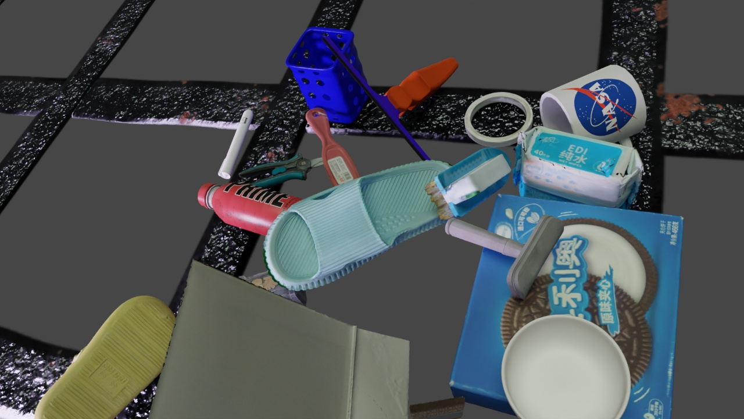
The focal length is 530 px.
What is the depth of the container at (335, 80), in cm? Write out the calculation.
Edge pixels: (320, 27), (338, 123)
True size ≈ 14.7 cm
Size in pixels = √((338 - 320)² + (123 - 27)²) = 98 px
Depth = focal length × true size / size in pixels = 530 × 14.7 / 98 = 79.5 cm
